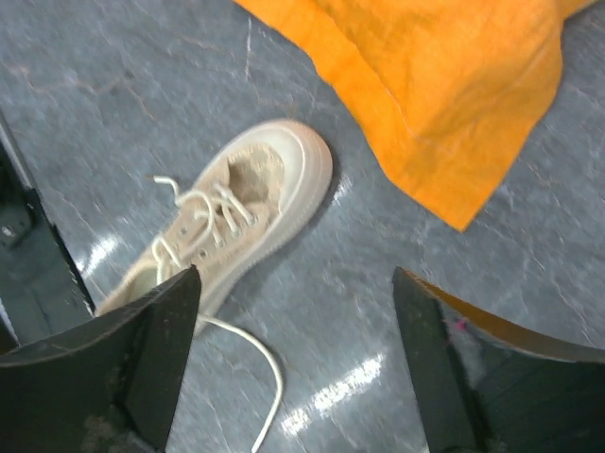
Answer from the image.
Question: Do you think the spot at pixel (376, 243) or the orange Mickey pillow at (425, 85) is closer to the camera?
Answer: the orange Mickey pillow at (425, 85)

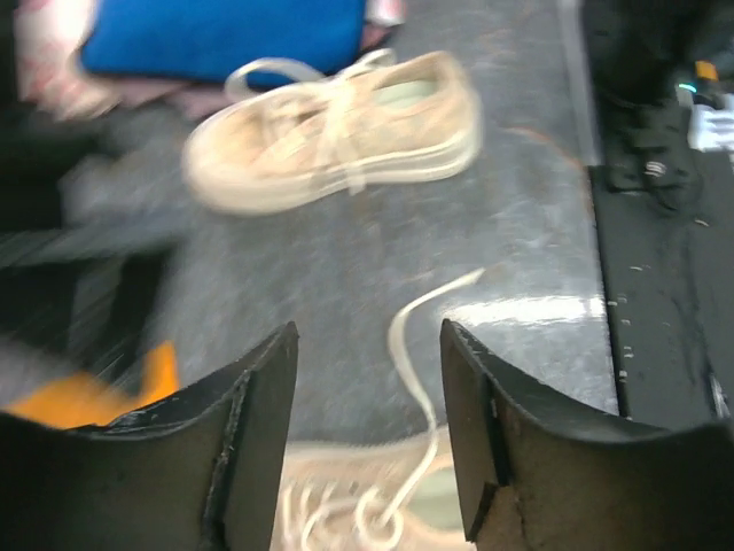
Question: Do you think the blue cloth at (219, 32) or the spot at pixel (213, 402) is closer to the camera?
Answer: the spot at pixel (213, 402)

